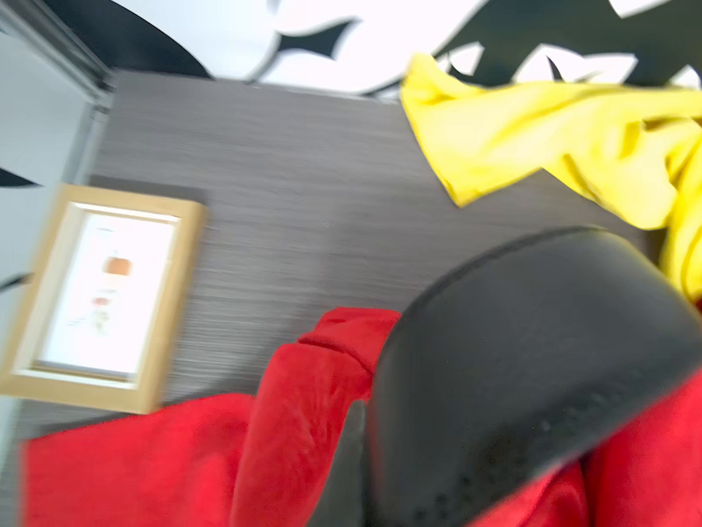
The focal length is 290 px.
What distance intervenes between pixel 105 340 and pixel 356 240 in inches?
10.35

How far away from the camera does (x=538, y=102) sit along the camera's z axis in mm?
306

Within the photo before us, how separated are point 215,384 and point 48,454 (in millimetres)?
152

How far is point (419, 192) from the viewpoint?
34.3 centimetres

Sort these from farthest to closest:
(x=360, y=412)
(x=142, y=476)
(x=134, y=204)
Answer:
(x=134, y=204)
(x=142, y=476)
(x=360, y=412)

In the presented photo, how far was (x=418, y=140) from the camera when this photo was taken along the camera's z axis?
34.8cm

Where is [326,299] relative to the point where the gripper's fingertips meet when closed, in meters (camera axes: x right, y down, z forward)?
(-0.031, -0.012, 0.224)

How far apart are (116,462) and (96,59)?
16.51 inches

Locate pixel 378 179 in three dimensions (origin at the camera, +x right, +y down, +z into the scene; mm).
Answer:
(34, -95, 347)

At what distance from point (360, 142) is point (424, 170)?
0.280 ft

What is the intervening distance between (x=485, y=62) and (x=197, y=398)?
1.493 ft

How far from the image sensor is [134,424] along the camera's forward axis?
0.300 metres

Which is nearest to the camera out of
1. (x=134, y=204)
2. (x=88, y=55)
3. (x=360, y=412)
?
(x=360, y=412)

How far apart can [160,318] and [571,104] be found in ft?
1.539

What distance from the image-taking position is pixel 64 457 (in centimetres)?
29.6

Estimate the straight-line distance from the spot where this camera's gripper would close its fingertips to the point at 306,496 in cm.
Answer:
10.4

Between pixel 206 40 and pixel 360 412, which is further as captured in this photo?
pixel 206 40

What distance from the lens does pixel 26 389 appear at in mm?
292

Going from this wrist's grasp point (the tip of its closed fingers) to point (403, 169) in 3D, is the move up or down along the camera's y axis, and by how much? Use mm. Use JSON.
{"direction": "up", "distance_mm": 154}

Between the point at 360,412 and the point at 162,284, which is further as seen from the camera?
the point at 162,284

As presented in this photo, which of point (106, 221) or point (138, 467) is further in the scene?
point (106, 221)

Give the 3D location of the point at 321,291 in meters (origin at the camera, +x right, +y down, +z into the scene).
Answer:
(-0.030, 0.028, 0.323)

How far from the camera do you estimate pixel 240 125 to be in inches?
14.38

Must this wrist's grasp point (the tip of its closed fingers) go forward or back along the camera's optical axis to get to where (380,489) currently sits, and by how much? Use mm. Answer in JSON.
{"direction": "back", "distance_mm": 37}

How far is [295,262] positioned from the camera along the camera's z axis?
1.080 feet

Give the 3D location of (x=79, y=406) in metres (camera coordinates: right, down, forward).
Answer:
(-0.259, 0.128, 0.306)

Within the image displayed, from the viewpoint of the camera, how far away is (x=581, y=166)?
11.71 inches
